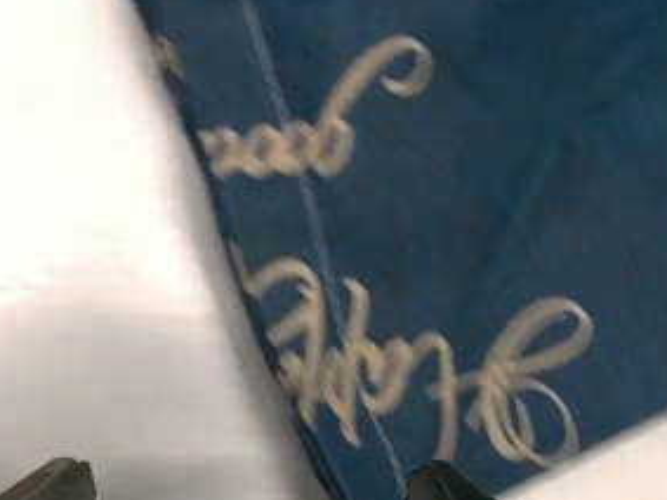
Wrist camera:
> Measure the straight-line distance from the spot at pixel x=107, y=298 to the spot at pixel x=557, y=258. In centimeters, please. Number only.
10.2
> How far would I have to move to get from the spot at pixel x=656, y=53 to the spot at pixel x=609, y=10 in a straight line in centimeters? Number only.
1.6
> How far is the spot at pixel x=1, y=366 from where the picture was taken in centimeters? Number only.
17.2
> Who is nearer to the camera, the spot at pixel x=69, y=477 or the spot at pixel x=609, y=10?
spot at pixel x=69, y=477
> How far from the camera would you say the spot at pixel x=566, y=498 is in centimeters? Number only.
21.3
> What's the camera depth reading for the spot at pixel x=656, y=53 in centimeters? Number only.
23.0
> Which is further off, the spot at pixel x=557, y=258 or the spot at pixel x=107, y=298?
spot at pixel x=557, y=258
